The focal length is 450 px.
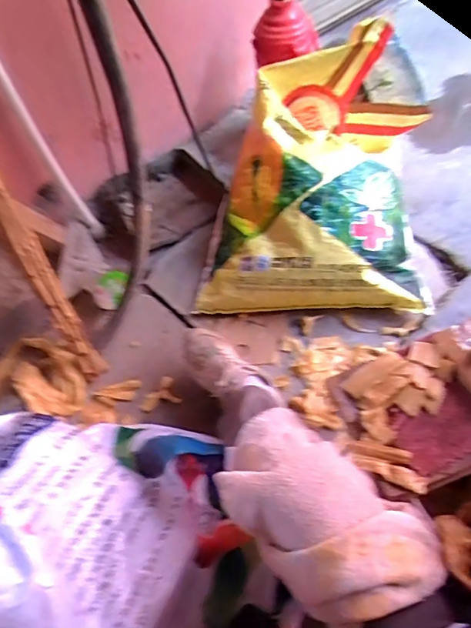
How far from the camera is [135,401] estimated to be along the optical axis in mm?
922

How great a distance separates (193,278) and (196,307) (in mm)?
80

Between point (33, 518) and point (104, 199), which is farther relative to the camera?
point (104, 199)

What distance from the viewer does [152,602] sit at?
1.933 ft

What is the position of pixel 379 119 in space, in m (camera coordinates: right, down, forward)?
(0.362, -0.487, 1.134)

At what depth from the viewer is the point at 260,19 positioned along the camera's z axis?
1095mm

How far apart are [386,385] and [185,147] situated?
971 millimetres

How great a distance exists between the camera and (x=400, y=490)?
49.1cm

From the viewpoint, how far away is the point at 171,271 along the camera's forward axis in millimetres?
1089

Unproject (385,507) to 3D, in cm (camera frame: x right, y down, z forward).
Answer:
(15.3, 19.6, 45.8)

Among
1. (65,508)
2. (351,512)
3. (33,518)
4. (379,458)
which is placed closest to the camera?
(351,512)

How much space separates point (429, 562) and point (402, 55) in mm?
1189

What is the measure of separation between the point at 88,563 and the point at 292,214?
2.360 feet

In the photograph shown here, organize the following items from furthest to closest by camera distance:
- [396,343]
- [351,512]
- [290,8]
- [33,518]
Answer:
[290,8], [396,343], [33,518], [351,512]

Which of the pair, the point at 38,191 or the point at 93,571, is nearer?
the point at 93,571

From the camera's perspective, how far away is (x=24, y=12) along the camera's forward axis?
2.791 ft

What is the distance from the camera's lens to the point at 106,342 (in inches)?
39.12

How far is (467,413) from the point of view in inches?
20.88

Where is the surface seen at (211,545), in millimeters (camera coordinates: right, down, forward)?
(-36, 344, 672)

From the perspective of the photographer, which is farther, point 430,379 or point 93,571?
point 93,571

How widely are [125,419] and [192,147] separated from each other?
765 millimetres

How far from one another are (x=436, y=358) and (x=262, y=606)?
18.08 inches

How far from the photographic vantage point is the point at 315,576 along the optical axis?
0.42 metres
